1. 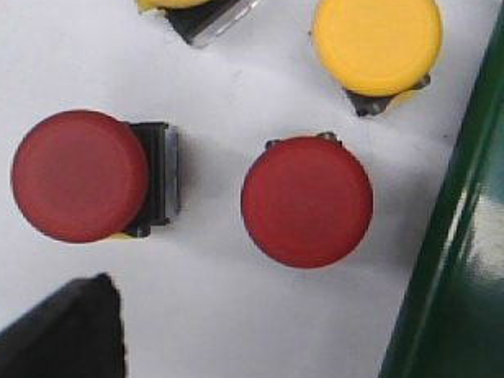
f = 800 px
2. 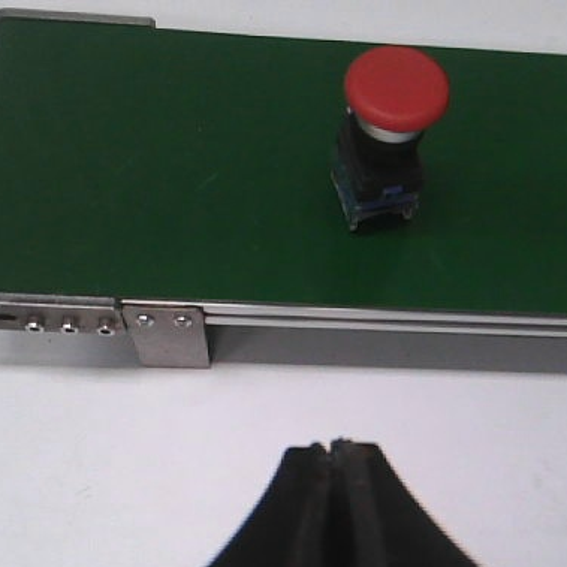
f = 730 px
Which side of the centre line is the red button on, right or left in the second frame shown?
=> right
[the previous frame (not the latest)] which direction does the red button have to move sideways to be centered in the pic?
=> right
